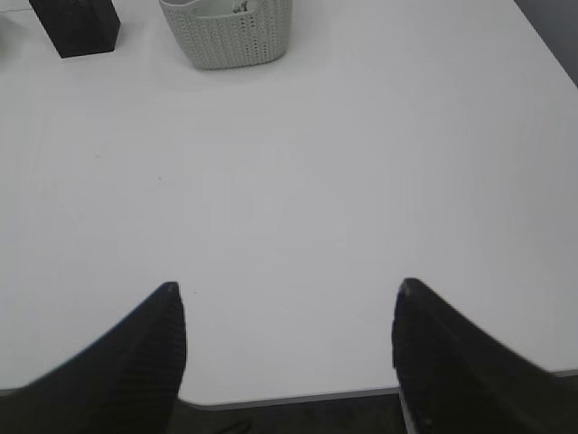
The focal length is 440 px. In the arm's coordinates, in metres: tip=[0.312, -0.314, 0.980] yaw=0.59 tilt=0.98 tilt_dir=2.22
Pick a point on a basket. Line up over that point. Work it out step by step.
Basket: at (218, 38)
Going straight down, the gripper lands at: (310, 404)
Error right in the picture ≈ -0.087 m
Error up in the picture ≈ 0.380 m
Picture right, in the arm's axes = (cos(yaw), sin(yaw)) = (cos(0.59), sin(0.59)) = (0.831, 0.556)
Picture up, in the arm's axes = (-sin(yaw), cos(yaw)) = (-0.556, 0.831)
Move = error right × picture right + error up × picture up = -0.087 × (0.831, 0.556) + 0.380 × (-0.556, 0.831) = (-0.284, 0.267) m
Target = tip + move = (0.312, -0.314) + (-0.284, 0.267) = (0.028, -0.047) m
Distance to move = √((-0.284)² + 0.267²) = 0.390 m
Lined up before moving (within 0.02 m)? 0.390 ≥ 0.02, so no
